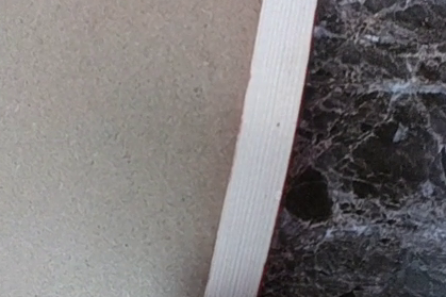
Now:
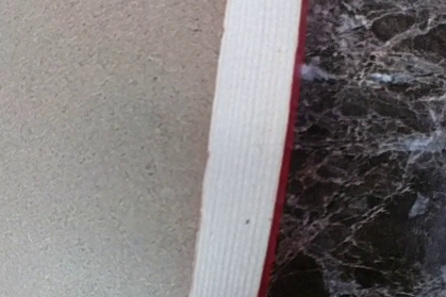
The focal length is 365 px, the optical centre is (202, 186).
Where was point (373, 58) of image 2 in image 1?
[365, 24]
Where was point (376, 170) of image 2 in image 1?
[367, 104]
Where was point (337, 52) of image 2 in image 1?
[339, 19]
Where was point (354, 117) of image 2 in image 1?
[351, 65]
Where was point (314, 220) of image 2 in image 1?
[320, 141]
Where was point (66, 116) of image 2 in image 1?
[124, 51]
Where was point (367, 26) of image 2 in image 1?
[361, 2]
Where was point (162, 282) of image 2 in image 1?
[197, 186]
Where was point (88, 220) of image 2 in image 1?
[136, 135]
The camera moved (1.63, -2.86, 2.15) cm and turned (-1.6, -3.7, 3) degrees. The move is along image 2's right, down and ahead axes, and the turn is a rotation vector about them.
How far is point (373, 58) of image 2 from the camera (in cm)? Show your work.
In image 1: (365, 24)
Lens distortion: too large to triangulate
Estimated depth ≈ 7.9 cm
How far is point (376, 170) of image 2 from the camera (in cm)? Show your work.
In image 1: (367, 104)
Lens distortion: too large to triangulate
Estimated depth ≈ 8.2 cm
